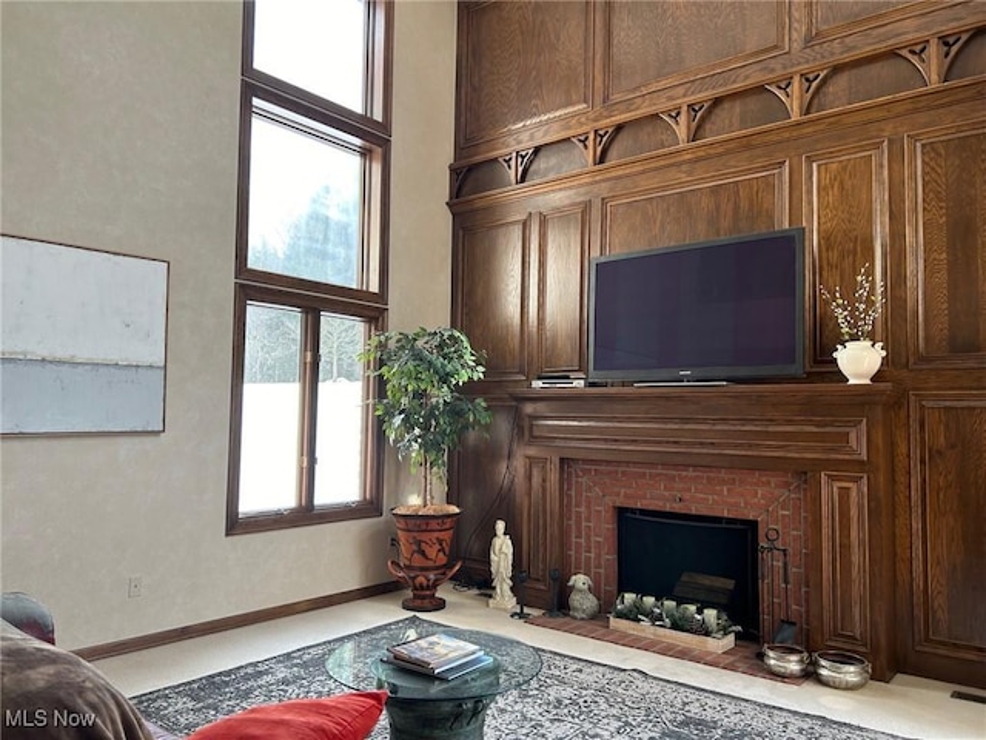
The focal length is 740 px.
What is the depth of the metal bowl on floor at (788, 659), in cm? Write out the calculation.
Endpoints: (761, 660), (810, 660)
True size ~ 22.8 cm
Size in the image = 810 - 761 = 49 px
Depth = focal length * true size / size in the image = 740 * 22.8 / 49 = 344.3 cm
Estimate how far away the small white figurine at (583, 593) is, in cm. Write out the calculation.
Endpoints: (582, 573), (582, 620)
True size ~ 28.2 cm
Size in the image = 620 - 573 = 47 px
Depth = focal length * true size / size in the image = 740 * 28.2 / 47 = 444.0 cm
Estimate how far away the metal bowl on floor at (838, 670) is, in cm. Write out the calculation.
Endpoints: (813, 666), (871, 672)
True size ~ 26.5 cm
Size in the image = sqrt((871 - 813)**2 + (672 - 666)**2) = 58 px
Depth = focal length * true size / size in the image = 740 * 26.5 / 58 = 338.1 cm
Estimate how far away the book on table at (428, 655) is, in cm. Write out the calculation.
Endpoints: (388, 651), (480, 649)
True size ~ 28.9 cm
Size in the image = sqrt((480 - 388)**2 + (651 - 649)**2) = 92 px
Depth = focal length * true size / size in the image = 740 * 28.9 / 92 = 232.5 cm
